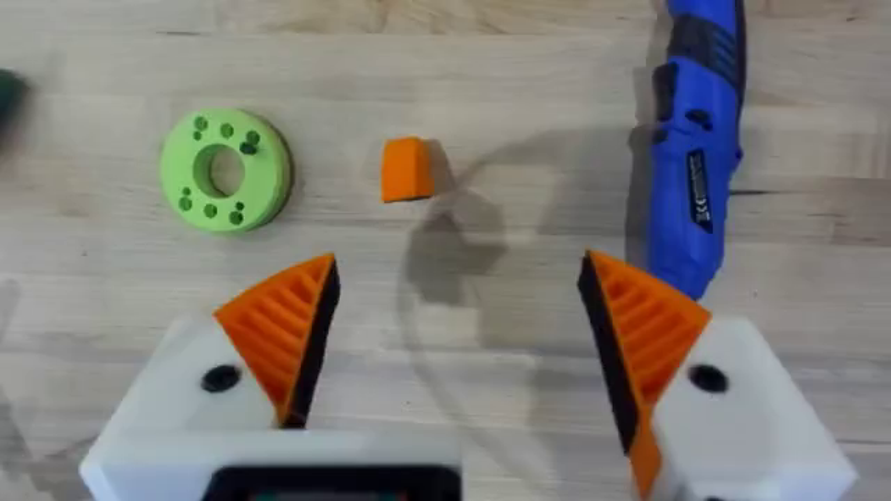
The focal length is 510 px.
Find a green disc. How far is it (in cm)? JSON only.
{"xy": [224, 170], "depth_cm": 37.6}
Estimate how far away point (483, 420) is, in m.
0.381
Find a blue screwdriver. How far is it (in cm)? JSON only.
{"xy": [698, 139], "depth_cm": 30.9}
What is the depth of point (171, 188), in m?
0.361
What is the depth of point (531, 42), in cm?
35.1
